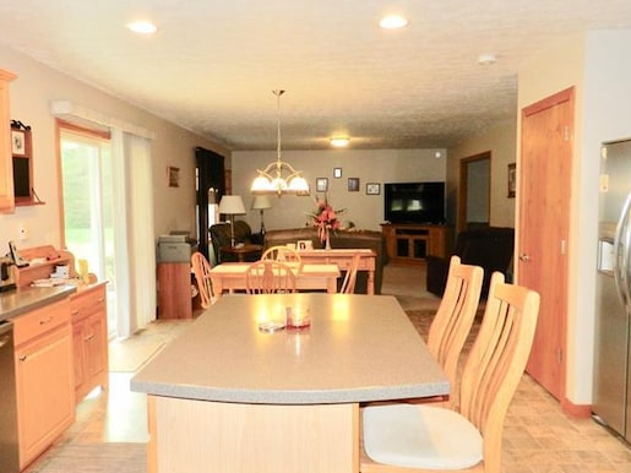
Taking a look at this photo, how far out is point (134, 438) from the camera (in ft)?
9.94

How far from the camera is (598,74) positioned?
10.5ft

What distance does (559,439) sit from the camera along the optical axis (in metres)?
3.03

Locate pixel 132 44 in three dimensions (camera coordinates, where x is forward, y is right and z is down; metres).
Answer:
(3.30, -1.19, -1.25)

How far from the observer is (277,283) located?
4154mm

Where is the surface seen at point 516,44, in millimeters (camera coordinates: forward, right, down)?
(3418, 1329, -1270)

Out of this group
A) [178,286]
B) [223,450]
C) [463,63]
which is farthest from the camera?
[178,286]

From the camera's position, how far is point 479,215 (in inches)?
378

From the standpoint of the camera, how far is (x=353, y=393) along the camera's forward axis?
1.42 m

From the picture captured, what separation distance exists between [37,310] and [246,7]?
1.92 metres

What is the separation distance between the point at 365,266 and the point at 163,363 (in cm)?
400

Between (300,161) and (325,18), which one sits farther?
(300,161)

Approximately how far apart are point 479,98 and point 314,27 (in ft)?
9.48

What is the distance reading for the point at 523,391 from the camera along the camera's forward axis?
3.77 m

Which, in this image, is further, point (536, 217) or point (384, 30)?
point (536, 217)

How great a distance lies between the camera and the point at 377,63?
12.5 ft

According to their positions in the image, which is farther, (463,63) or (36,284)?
(463,63)

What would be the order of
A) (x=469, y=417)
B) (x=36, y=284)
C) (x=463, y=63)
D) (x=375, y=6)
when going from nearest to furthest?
(x=469, y=417), (x=375, y=6), (x=36, y=284), (x=463, y=63)

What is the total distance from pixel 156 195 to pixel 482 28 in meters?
4.09

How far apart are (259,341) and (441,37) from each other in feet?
7.66

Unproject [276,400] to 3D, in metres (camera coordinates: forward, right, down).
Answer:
(1.40, -0.11, 0.45)

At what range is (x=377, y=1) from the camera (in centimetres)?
262

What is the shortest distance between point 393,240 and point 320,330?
28.6 ft
